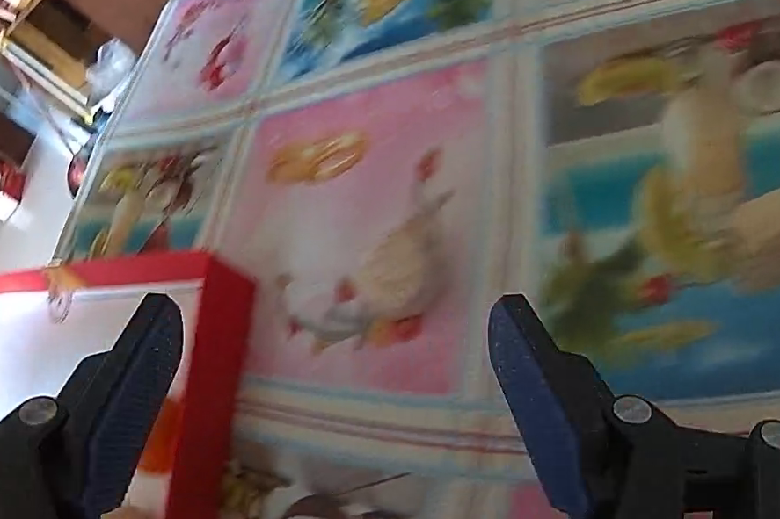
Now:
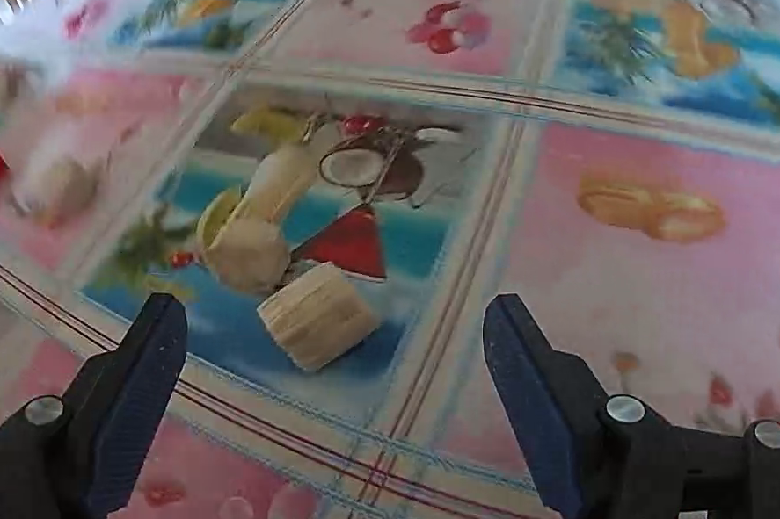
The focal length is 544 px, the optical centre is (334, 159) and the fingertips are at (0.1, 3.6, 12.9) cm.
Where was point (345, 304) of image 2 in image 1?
out of view
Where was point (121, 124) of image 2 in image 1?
[407, 157]
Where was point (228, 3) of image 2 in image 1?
out of view
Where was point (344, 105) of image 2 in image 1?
[701, 22]
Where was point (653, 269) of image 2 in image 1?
out of view
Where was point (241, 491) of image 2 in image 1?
out of view
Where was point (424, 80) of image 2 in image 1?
out of view
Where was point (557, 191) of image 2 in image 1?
out of view
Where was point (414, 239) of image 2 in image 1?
out of view
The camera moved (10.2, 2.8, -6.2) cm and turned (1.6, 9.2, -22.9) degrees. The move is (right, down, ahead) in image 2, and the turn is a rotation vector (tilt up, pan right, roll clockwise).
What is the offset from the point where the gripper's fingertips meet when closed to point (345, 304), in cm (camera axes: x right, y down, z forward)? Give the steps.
Match in image 1: out of view, so can't triangulate
Depth ≈ 14.1 cm
Right of the camera = (x − centre x) × depth ÷ focal length = (345 − 334) × 14.1 ÷ 544 = 0.3 cm
Down from the camera = (y − centre y) × depth ÷ focal length = (304 − 159) × 14.1 ÷ 544 = 3.8 cm
Offset = (right, down, depth) − fingertips = (0.3, 3.8, 14.1) − (0.1, 3.6, 12.9) = (0.2, 0.2, 1.2) cm
Between the fingers? maybe
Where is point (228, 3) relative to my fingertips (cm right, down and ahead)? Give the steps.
Match in image 1: out of view, so can't triangulate
Depth ≈ 33.5 cm
Right of the camera ≈ -6.9 cm
Down from the camera ≈ -10.1 cm
Offset = (right, down, depth) − fingertips = (-6.9, -10.1, 33.5) − (0.1, 3.6, 12.9) = (-7.0, -13.7, 20.6) cm
Between the fingers? no
